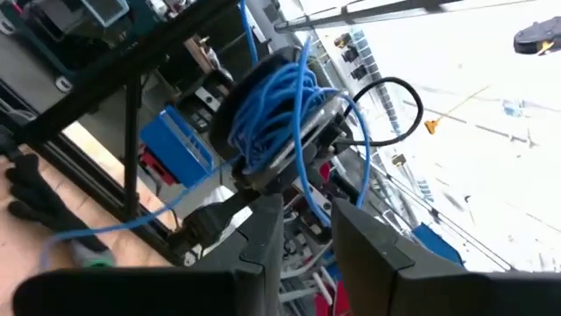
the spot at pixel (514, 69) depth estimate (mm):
2602
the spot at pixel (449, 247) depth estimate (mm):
2908
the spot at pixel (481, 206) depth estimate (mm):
4031
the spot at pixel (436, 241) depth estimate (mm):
2990
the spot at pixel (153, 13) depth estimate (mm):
1934
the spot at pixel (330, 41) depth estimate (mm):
4663
